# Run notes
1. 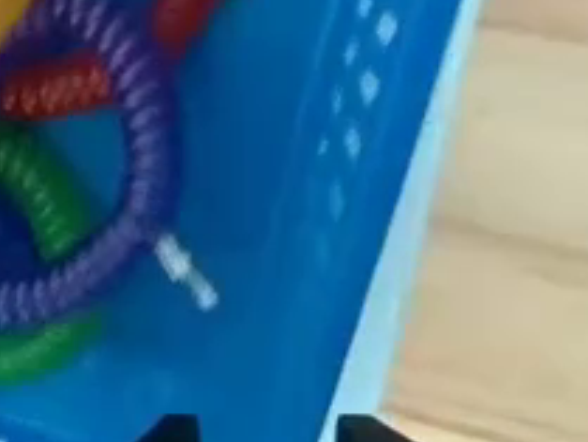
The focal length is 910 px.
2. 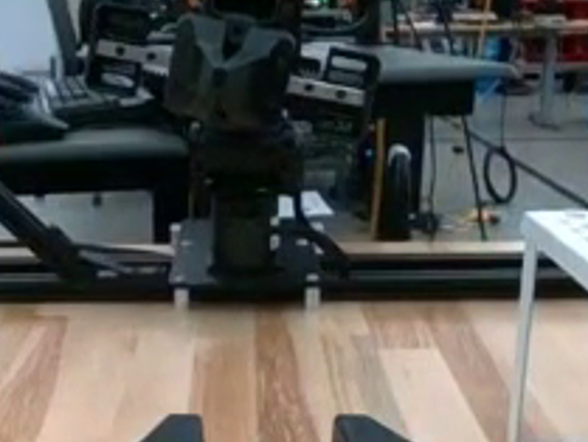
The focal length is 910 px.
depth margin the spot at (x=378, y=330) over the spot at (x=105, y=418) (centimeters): 15.5
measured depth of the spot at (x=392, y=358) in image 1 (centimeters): 31.8
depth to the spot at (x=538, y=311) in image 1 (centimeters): 30.6
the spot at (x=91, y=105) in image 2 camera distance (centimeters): 121.3
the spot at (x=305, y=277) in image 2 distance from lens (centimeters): 76.1
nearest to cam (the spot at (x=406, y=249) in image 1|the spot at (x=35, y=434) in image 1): spot at (x=35, y=434) in image 1
